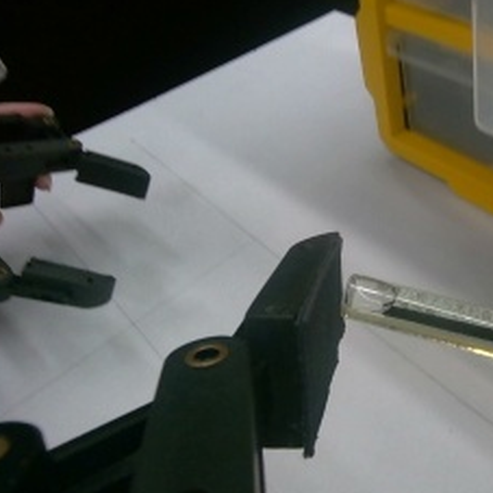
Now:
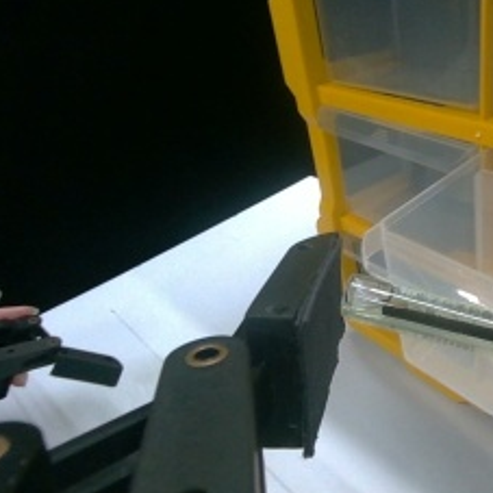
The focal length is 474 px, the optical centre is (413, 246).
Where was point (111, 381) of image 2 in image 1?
[140, 192]
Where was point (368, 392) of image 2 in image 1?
[409, 214]
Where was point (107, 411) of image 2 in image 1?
[139, 232]
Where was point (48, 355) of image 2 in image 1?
[70, 158]
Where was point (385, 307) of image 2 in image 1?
moved
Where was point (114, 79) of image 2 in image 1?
out of view
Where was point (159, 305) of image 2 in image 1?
[181, 135]
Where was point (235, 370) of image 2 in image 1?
on the gripper
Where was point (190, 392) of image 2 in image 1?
on the gripper
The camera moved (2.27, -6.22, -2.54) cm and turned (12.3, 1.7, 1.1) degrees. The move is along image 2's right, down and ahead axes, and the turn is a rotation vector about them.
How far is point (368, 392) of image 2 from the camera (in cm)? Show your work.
Same point in image 1: (409, 214)
Lens distortion: small
Without the rotation = (409, 214) rotated by (-12.3, -1.7, -1.1) degrees = (395, 317)
Shift in y = 317 - 392 = -75 px
Pixels from centre = 317 - 246 = 71 px
Depth = (focal length * move down - pixels from centre * move ahead) / shift = (474 * (-6.22) - 71 * (-2.54)) / (-75) = (-2948.28 - (-180.34)) / (-75) = -2767.94 / (-75) = 36.9 cm
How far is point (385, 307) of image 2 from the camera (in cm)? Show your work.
Same point in image 1: it moved, so can't triangulate
Estimated depth: about 8.6 cm
